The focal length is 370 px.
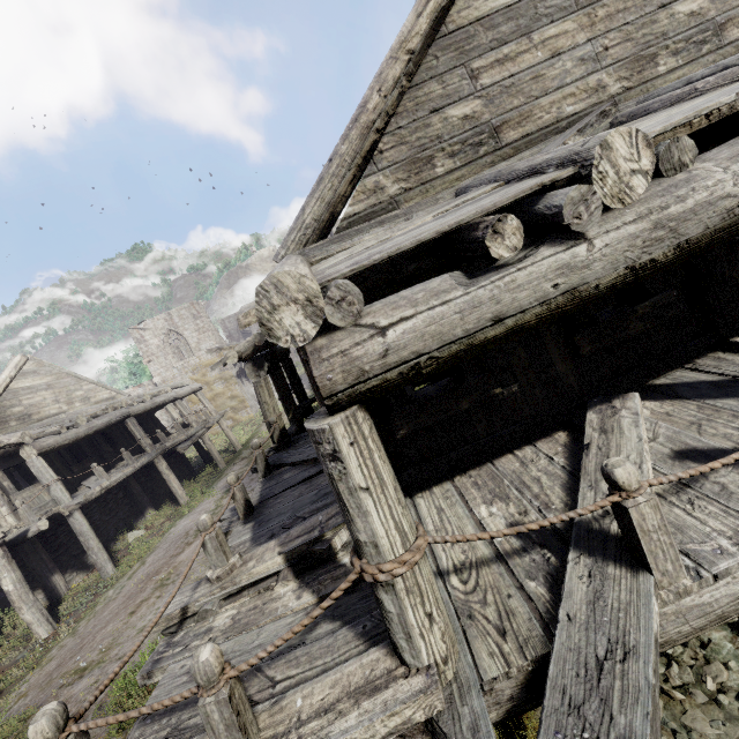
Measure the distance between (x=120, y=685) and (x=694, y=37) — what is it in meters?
12.6

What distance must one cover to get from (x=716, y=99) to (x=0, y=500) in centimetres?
1842

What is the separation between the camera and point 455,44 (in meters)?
4.38

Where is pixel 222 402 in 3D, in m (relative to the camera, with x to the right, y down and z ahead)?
(-12.92, 2.89, 32.44)

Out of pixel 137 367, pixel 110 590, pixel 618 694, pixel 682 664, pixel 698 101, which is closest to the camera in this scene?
pixel 618 694

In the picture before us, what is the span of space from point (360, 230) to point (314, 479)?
406 cm

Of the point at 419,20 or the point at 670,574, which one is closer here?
the point at 670,574

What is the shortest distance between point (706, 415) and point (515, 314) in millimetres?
2795

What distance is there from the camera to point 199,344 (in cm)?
3194

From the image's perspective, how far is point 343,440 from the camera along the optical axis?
89.2 inches

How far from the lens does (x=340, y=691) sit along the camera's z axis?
7.93 feet

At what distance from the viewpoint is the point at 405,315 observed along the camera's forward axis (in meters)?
2.26

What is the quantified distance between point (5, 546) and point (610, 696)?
13708 mm

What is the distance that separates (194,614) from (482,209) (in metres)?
5.28

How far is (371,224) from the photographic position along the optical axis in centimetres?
430

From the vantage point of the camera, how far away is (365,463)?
7.50ft

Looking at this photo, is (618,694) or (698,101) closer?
(618,694)

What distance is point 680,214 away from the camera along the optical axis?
7.38ft

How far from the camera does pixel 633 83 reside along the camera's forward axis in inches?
180

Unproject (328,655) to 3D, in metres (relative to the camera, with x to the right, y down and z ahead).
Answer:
(-0.32, 2.24, 2.90)

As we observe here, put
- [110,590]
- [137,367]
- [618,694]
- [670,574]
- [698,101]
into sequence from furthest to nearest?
[137,367] > [110,590] > [698,101] > [670,574] > [618,694]

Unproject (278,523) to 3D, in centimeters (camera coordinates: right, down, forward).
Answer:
(-130, 221, 529)

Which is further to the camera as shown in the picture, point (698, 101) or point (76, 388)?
point (76, 388)
